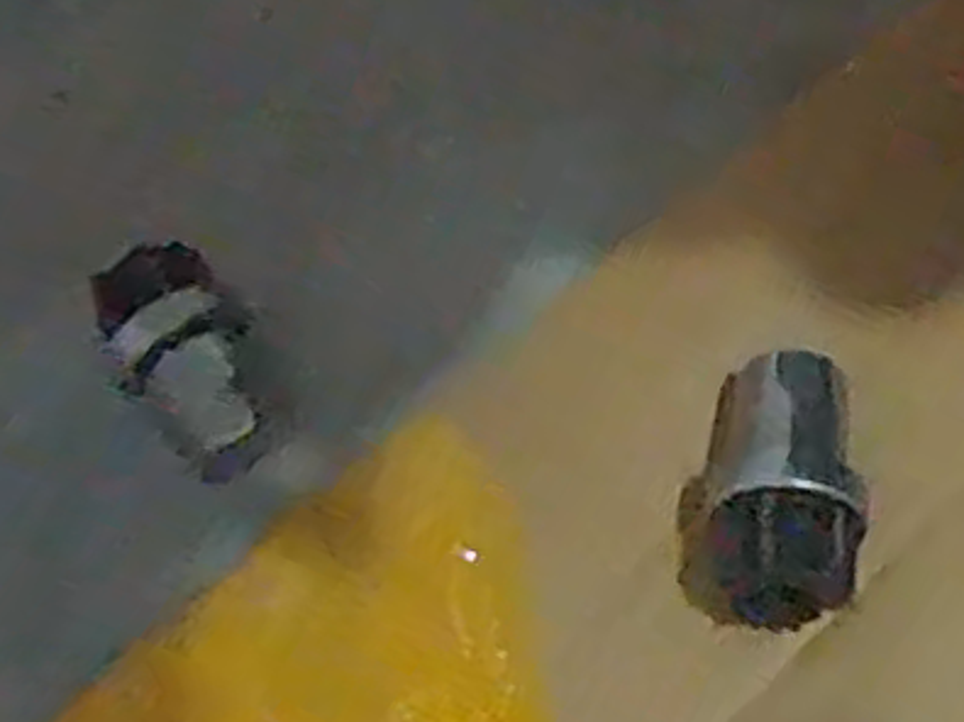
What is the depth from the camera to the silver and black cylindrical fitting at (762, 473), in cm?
34.9
